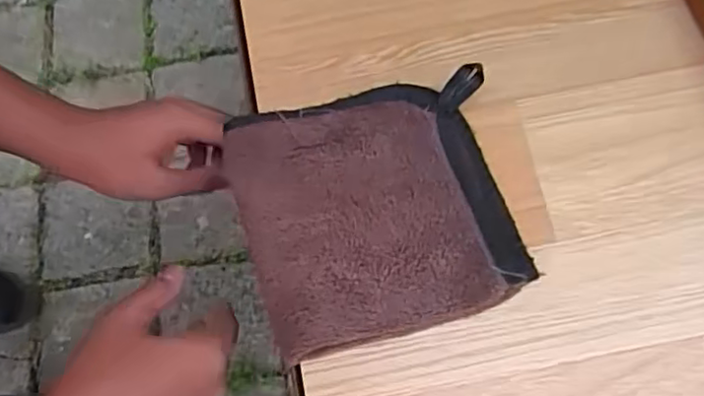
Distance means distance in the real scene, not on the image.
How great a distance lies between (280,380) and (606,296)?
0.80 meters

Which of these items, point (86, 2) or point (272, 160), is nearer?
point (272, 160)

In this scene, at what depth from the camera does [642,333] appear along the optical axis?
1.246 ft

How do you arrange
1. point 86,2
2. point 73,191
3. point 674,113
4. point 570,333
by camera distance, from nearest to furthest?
point 570,333 → point 674,113 → point 73,191 → point 86,2

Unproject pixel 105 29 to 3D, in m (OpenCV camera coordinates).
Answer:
(-0.535, -0.367, 1.402)

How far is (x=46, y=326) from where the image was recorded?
3.850 ft

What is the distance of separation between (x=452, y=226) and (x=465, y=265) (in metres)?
0.03

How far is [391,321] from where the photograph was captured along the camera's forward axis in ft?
1.22

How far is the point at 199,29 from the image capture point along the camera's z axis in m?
1.36

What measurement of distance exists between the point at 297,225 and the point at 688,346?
0.787ft

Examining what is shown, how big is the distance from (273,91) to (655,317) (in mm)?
279

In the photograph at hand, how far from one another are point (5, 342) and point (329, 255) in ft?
3.32

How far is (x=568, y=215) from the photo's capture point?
402mm

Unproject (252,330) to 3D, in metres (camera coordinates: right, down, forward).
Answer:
(-0.172, 0.231, 1.126)

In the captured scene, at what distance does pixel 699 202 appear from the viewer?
0.40 m

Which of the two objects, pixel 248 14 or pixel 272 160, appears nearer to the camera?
pixel 272 160

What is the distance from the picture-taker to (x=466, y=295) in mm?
374

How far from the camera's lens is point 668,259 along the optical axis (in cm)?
39.2

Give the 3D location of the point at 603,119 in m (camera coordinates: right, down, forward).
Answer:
(0.164, -0.051, 0.422)

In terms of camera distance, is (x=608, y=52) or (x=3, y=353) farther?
(x=3, y=353)

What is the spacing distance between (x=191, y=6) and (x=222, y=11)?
0.268 ft

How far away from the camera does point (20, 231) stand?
1.24 m

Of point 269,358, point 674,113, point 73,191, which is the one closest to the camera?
point 674,113
